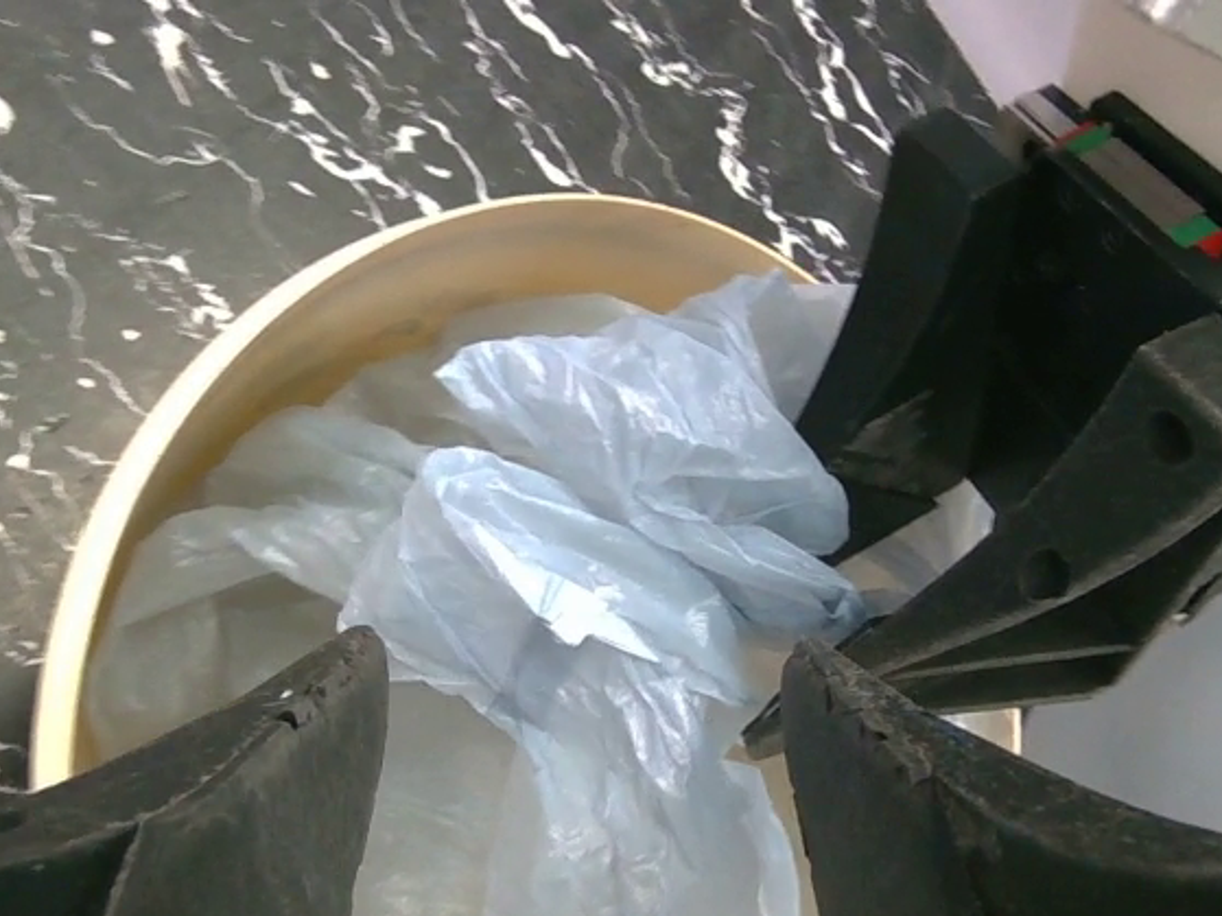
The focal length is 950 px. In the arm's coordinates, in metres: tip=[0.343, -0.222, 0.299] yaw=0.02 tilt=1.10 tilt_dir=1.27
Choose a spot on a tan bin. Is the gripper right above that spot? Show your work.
Tan bin: pixel (363, 307)
Spot straight below the gripper: (475, 647)
Error right in the image ≈ -0.016 m
Error up in the image ≈ 0.074 m
Image right, in the arm's axes = (cos(yaw), sin(yaw)) = (cos(0.02), sin(0.02)) = (1.000, 0.020)
Image up, in the arm's axes = (-sin(yaw), cos(yaw)) = (-0.020, 1.000)
Move = error right * image right + error up * image up = -0.016 * (1.000, 0.020) + 0.074 * (-0.020, 1.000) = (-0.017, 0.074) m
Target = tip + move = (0.343, -0.222) + (-0.017, 0.074) = (0.326, -0.148) m
Distance to move = sqrt((-0.017)^2 + 0.074^2) = 0.076 m
Lined up (within 0.02 m)? 0.076 >= 0.02, so no
